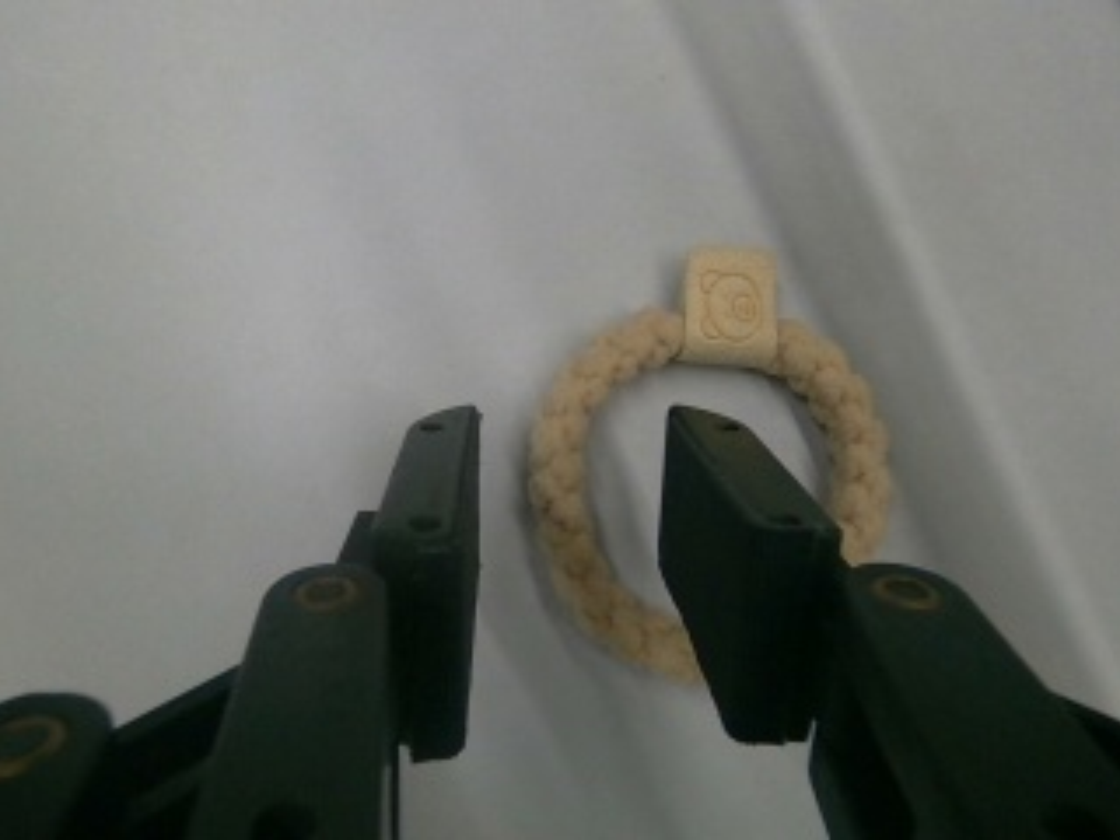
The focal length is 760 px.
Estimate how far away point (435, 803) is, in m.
0.11
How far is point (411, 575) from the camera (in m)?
0.07
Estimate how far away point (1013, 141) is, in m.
0.12
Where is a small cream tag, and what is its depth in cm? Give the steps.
Position in the image: (729, 306)
Endpoints: (728, 250), (728, 365)
Span in the image = 365 - 250 = 115 px
Actual span ≈ 1.8 cm
Depth = focal length * actual span / span in the image = 760 * 1.8 / 115 = 11.9 cm
